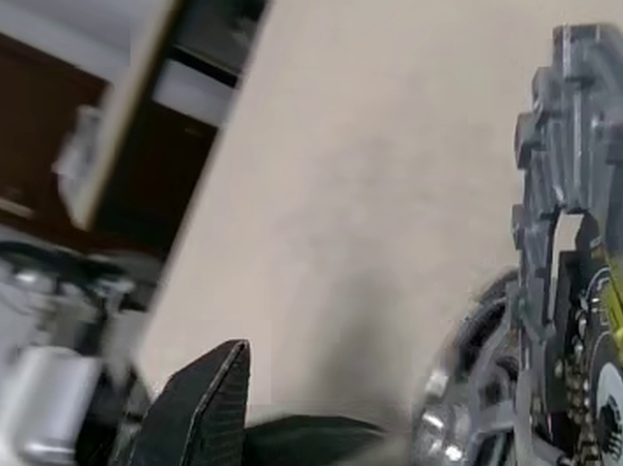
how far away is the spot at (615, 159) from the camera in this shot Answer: ~2.8 in
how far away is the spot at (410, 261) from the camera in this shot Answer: ~11.5 in
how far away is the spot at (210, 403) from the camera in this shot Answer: ~3.3 in
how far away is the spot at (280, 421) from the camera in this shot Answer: ~9.7 in
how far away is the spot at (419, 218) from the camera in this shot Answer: ~11.8 in
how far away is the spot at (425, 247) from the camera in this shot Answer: ~11.2 in
